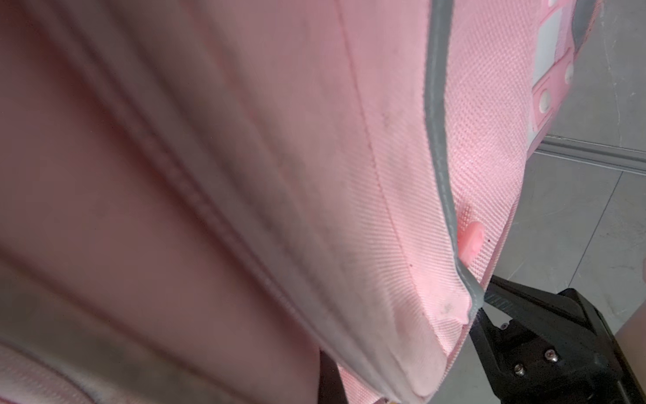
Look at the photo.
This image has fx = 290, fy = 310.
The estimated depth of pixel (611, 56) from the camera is 53.1cm.
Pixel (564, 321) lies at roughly 18.4cm from the camera.
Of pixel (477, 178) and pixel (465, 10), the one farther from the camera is pixel (477, 178).
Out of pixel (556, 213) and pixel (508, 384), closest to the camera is pixel (508, 384).
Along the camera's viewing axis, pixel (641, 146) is 67.4cm out.
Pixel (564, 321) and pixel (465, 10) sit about 19.1cm from each other.
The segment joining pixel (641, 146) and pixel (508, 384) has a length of 77.2cm.
